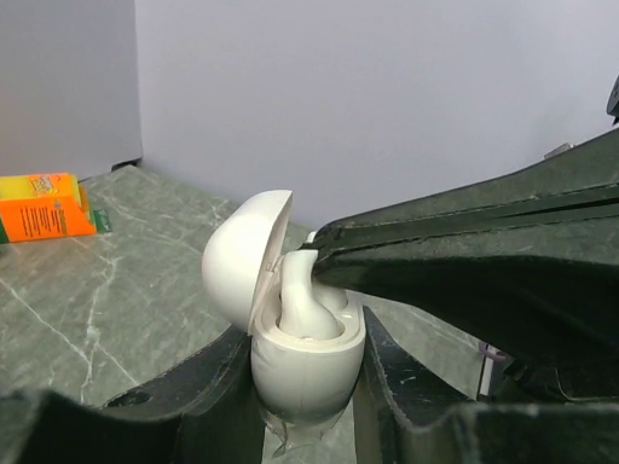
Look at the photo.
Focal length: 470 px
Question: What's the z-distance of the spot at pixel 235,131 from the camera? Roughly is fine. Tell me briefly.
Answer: I'd say 85 cm.

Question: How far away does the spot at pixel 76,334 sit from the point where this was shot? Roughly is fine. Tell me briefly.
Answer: It's about 54 cm away.

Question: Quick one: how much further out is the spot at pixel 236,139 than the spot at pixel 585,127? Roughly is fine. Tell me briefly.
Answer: 25 cm.

